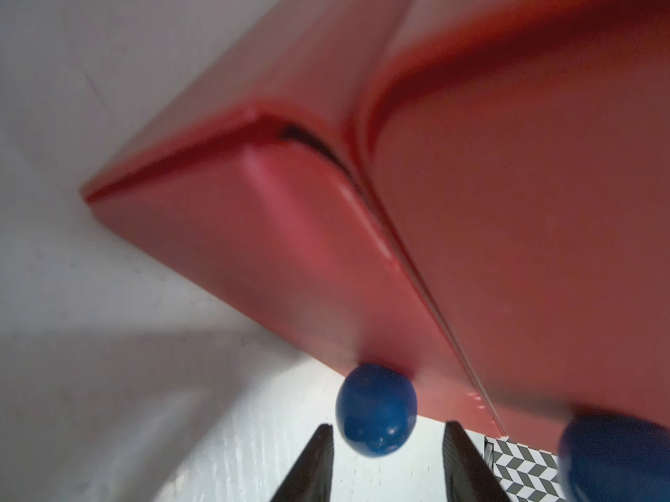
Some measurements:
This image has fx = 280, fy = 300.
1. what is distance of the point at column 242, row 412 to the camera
about 10.6 centimeters
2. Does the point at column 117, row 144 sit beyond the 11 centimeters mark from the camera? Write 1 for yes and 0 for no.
0
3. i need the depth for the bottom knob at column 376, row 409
about 9.4 centimeters
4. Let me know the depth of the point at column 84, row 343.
about 6.8 centimeters
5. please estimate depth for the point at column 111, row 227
about 6.9 centimeters
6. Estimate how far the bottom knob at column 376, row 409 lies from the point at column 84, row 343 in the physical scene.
about 8.0 centimeters
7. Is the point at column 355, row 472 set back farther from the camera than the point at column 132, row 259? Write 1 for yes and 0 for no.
1
